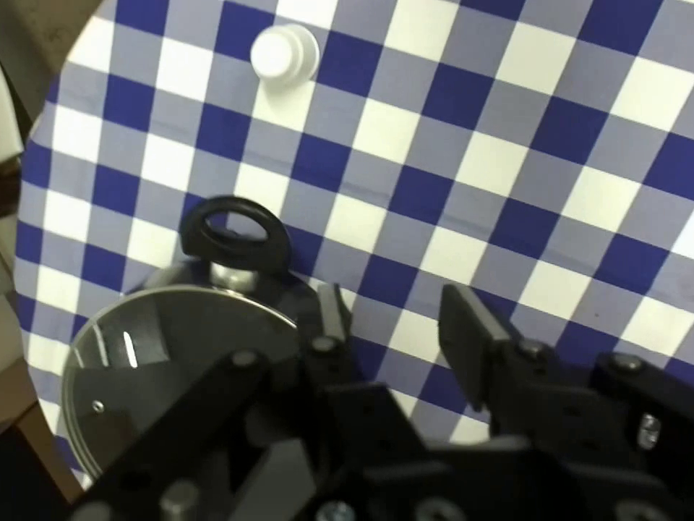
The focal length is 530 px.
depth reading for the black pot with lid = 50.5 centimeters.
